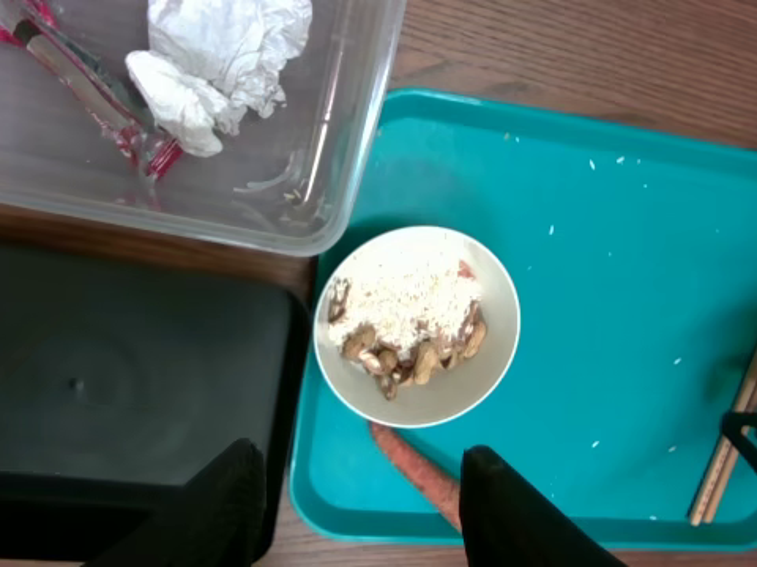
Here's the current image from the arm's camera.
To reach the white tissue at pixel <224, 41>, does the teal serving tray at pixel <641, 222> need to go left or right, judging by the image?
left

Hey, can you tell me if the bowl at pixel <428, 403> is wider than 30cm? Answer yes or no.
No.

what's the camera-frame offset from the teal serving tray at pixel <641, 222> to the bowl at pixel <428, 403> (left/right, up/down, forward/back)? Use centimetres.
left 14.9, down 11.5, back 3.2

